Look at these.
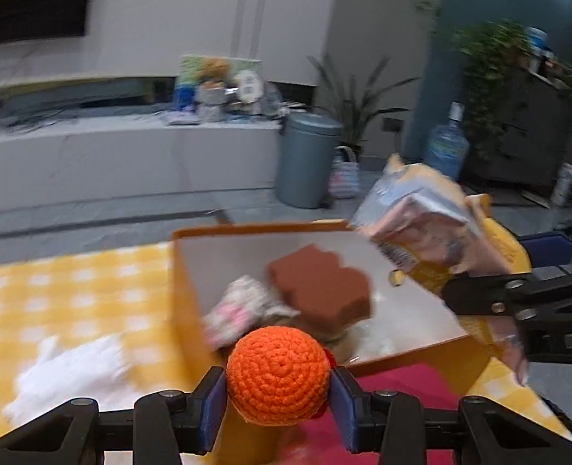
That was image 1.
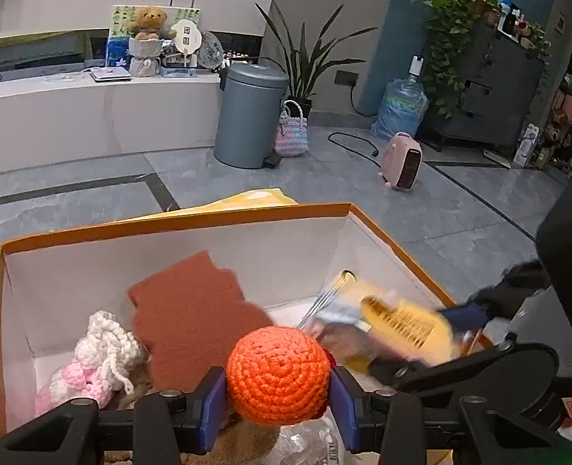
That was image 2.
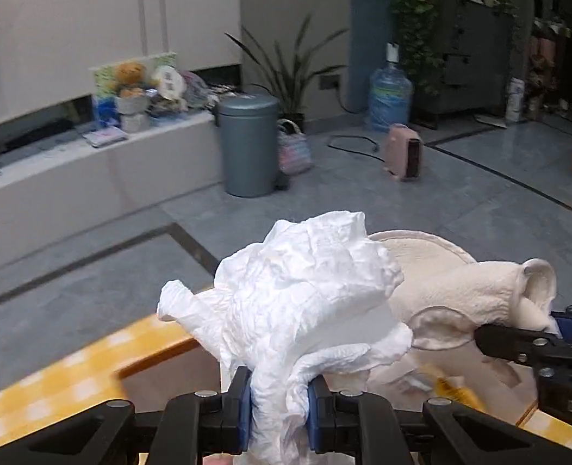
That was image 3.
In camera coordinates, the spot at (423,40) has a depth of 2.27 m.
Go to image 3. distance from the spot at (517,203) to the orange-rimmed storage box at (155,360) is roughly 1.85 m
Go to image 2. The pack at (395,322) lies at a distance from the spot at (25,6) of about 1.70 m.
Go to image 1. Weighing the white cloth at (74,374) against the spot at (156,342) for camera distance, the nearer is the white cloth at (74,374).
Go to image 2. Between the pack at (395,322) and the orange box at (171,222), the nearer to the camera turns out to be the pack.
